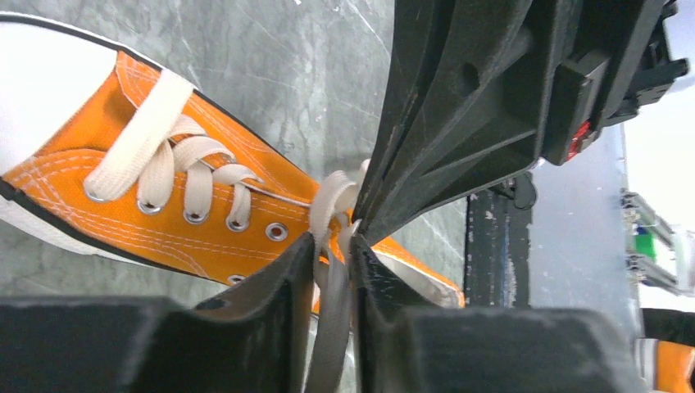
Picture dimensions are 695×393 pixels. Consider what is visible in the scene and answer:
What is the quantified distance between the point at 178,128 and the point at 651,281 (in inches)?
35.19

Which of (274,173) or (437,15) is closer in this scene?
(437,15)

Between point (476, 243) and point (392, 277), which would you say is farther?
point (476, 243)

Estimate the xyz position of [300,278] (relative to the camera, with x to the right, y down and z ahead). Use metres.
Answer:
(-0.013, 0.022, 0.096)

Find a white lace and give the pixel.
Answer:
[332, 345]

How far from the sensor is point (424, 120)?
0.387ft

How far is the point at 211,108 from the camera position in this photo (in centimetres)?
17.0

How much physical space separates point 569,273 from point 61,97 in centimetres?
54.6

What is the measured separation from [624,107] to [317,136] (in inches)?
10.13

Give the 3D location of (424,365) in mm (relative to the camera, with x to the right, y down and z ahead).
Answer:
(7, 15, 31)

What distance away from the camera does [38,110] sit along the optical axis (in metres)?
0.118

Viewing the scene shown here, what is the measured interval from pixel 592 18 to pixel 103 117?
0.549 ft

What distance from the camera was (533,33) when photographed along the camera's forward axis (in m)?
0.099

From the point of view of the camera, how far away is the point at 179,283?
17.8cm

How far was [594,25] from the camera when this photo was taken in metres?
0.106

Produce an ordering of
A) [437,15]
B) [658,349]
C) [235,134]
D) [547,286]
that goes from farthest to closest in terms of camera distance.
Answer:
[658,349], [547,286], [235,134], [437,15]

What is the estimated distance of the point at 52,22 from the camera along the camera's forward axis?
0.132m

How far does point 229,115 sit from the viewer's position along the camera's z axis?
0.582ft
